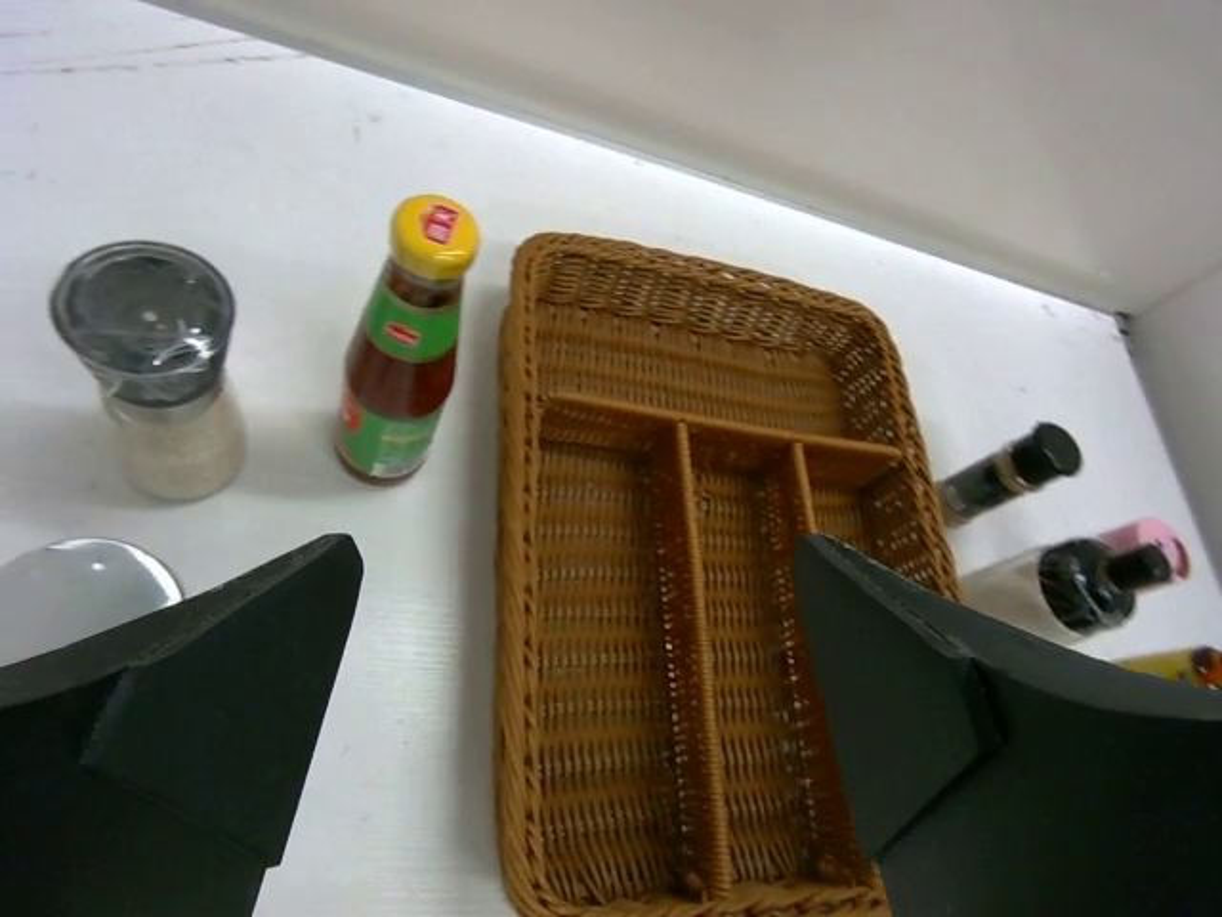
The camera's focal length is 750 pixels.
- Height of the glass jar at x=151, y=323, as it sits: 13 cm
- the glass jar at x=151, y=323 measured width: 6 cm
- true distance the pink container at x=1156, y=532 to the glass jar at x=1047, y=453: 9 cm
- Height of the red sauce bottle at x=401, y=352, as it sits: 19 cm
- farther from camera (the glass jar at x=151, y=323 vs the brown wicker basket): the brown wicker basket
